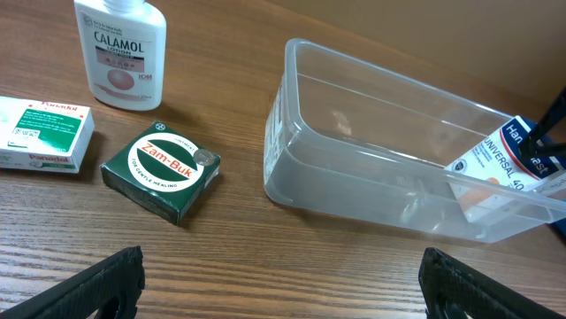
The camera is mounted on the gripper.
Does the container located at 368,131 lie left or right of the jaws? Answer in a sentence. Answer: To bring the tool in line with the container located at 368,131, nudge it right.
If the end effector should aim straight at the bottle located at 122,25, what in-plane move is needed? No need to be exact. Answer in a sentence. Answer: To face the bottle head-on, the hand should translate 12 cm to the left and 7 cm up.
how far is the dark green Zam-Buk box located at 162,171 away from the gripper tips
No need to be exact. Answer in a sentence. Answer: From the fingertips, the distance to the dark green Zam-Buk box comes to 15 cm.
How far ahead of the fingertips, along the approach axis, is the container located at 368,131? No need to be exact. Answer in a sentence. Answer: To be level with the container located at 368,131, the gripper must still advance 27 cm.
Distance the end effector must still advance to draw even with the bottle? No need to be exact. Answer in a sentence. Answer: The approach depth from the fingertips to the bottle is about 16 cm.
